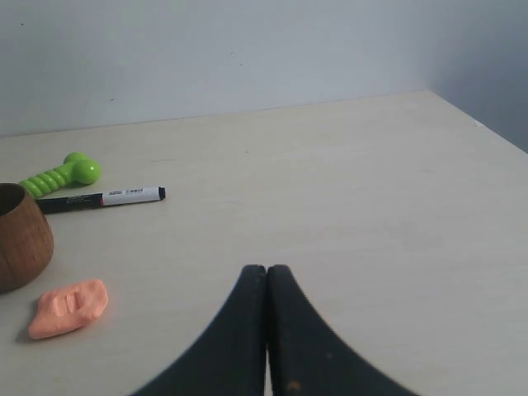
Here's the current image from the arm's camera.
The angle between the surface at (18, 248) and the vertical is 2°.
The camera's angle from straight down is 55°.
